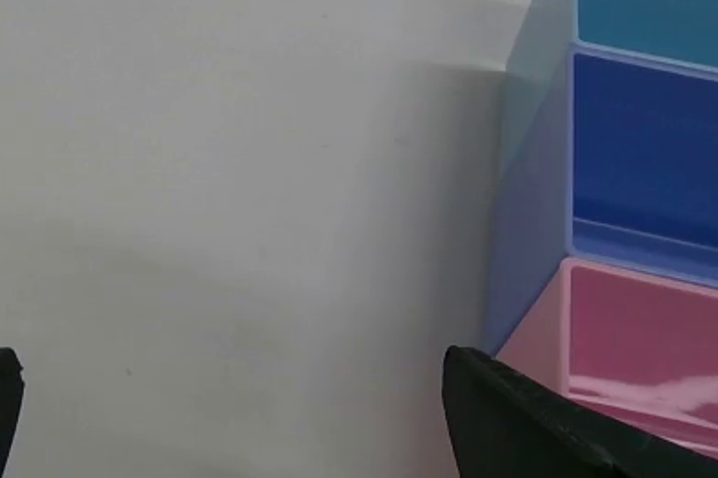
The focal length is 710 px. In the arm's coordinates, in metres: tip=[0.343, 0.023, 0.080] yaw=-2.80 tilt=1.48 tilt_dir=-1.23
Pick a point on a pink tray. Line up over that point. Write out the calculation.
Pink tray: at (518, 331)
Going straight down, the gripper lands at: (226, 473)
Offset right in the image ~ 0.076 m
Offset up in the image ~ 0.023 m
Image right, in the arm's axes = (cos(yaw), sin(yaw)) = (cos(-2.80), sin(-2.80)) = (-0.942, -0.335)
Image up, in the arm's axes = (-sin(yaw), cos(yaw)) = (0.335, -0.942)
Move = offset right * image right + offset up * image up = 0.076 * (-0.942, -0.335) + 0.023 * (0.335, -0.942) = (-0.064, -0.047) m
Goal = tip + move = (0.343, 0.023) + (-0.064, -0.047) = (0.279, -0.024) m
Distance to move = sqrt((-0.064)**2 + (-0.047)**2) = 0.079 m
Lined up before moving (within 0.02 m)? 0.079 >= 0.02, so no
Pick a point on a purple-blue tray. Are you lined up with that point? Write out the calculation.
Purple-blue tray: at (524, 193)
Going straight down, the gripper lands at: (226, 473)
Offset right in the image ~ 0.087 m
Offset up in the image ~ 0.070 m
Image right, in the arm's axes = (cos(yaw), sin(yaw)) = (cos(-2.80), sin(-2.80)) = (-0.942, -0.335)
Image up, in the arm's axes = (-sin(yaw), cos(yaw)) = (0.335, -0.942)
Move = offset right * image right + offset up * image up = 0.087 * (-0.942, -0.335) + 0.070 * (0.335, -0.942) = (-0.059, -0.095) m
Goal = tip + move = (0.343, 0.023) + (-0.059, -0.095) = (0.284, -0.072) m
Distance to move = sqrt((-0.059)**2 + (-0.095)**2) = 0.112 m
Lined up (within 0.02 m)? 0.112 >= 0.02, so no
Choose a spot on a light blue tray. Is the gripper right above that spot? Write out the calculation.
Light blue tray: at (538, 31)
Going straight down, the gripper lands at: (226, 473)
Offset right in the image ~ 0.104 m
Offset up in the image ~ 0.134 m
Image right, in the arm's axes = (cos(yaw), sin(yaw)) = (cos(-2.80), sin(-2.80)) = (-0.942, -0.335)
Image up, in the arm's axes = (-sin(yaw), cos(yaw)) = (0.335, -0.942)
Move = offset right * image right + offset up * image up = 0.104 * (-0.942, -0.335) + 0.134 * (0.335, -0.942) = (-0.053, -0.161) m
Goal = tip + move = (0.343, 0.023) + (-0.053, -0.161) = (0.290, -0.138) m
Distance to move = sqrt((-0.053)**2 + (-0.161)**2) = 0.169 m
Lined up (within 0.02 m)? 0.169 >= 0.02, so no
